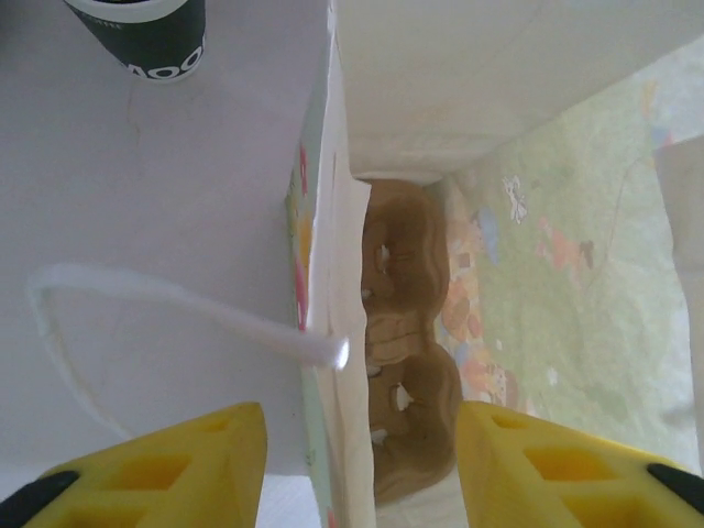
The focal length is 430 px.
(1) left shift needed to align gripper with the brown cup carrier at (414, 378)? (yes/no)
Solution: No.
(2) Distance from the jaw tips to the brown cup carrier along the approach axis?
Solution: 18.6cm.
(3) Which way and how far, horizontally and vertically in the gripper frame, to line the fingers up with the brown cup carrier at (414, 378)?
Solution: Right 4.3cm; down 14.7cm.
